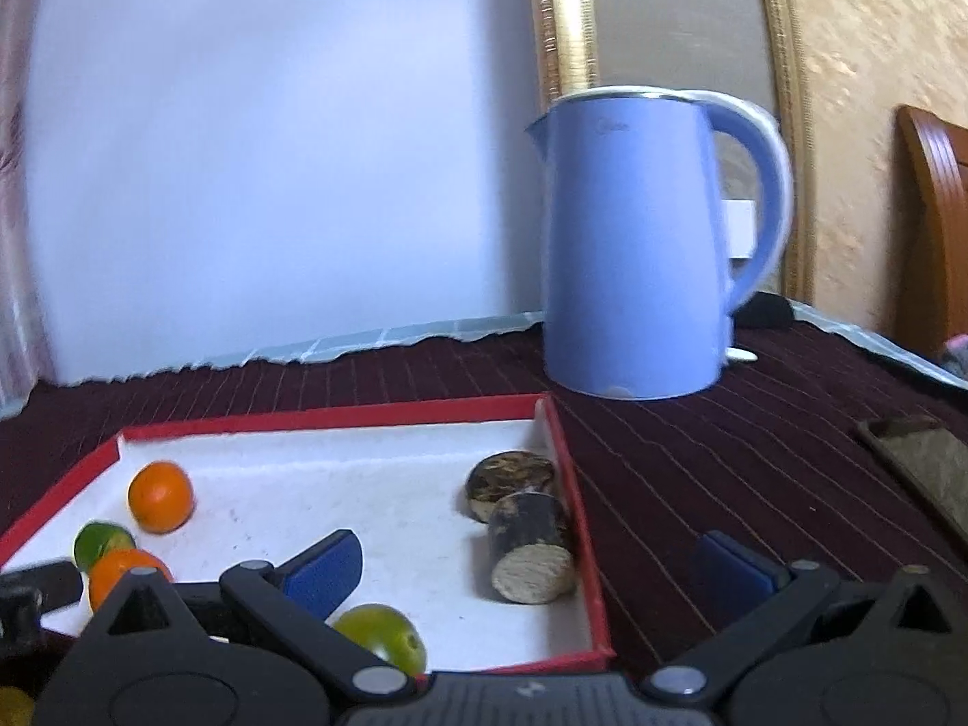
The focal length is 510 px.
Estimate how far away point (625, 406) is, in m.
0.363
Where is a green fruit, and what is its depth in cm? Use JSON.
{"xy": [385, 632], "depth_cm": 14.6}
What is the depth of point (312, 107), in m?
0.701
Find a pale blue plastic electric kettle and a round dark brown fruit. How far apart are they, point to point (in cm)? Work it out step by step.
Pale blue plastic electric kettle: at (640, 289), depth ≈ 35.5 cm
Round dark brown fruit: at (503, 474), depth ≈ 23.9 cm
Offset across the image ≈ 14.9 cm
Depth offset = 35.5 − 23.9 = 11.6 cm
Distance = √(offset across the image² + depth offset²) = √(14.9² + 11.6²) = 18.9 cm
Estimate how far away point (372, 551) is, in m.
0.227
